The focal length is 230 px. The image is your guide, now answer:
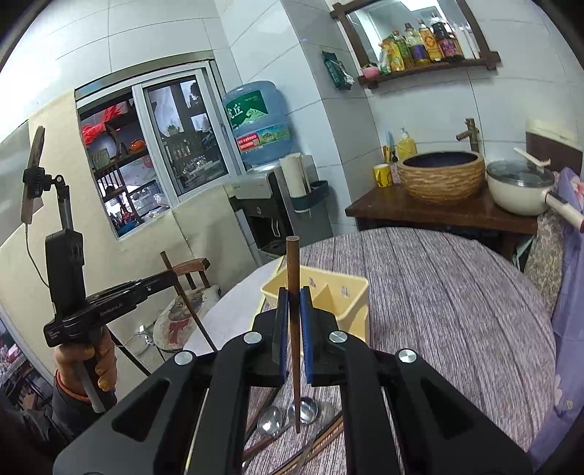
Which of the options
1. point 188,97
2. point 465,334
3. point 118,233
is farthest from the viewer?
point 188,97

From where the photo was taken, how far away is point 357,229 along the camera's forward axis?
104.1 centimetres

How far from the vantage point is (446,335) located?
0.28 meters

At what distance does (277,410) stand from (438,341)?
0.903 feet

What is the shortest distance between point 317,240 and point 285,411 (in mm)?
882

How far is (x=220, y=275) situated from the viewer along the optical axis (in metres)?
1.13

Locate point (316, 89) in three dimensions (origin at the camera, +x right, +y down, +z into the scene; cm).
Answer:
(10.0, -61.2, 79.2)

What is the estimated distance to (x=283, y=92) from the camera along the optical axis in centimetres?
91.5

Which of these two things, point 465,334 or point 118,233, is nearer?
point 465,334

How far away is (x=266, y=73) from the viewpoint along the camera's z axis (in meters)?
0.91

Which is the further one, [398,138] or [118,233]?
[398,138]

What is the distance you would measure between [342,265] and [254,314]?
0.841 feet

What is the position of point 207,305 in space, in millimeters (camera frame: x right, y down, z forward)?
(-321, 261, 779)

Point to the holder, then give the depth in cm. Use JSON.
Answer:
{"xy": [332, 292], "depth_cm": 31.2}

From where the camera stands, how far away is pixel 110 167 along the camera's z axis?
81.5 cm

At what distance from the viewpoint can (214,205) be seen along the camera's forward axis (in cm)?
108.3

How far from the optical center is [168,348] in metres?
0.62

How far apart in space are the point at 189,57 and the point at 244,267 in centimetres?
124.2

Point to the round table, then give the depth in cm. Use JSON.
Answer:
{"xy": [456, 311], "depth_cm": 31.0}
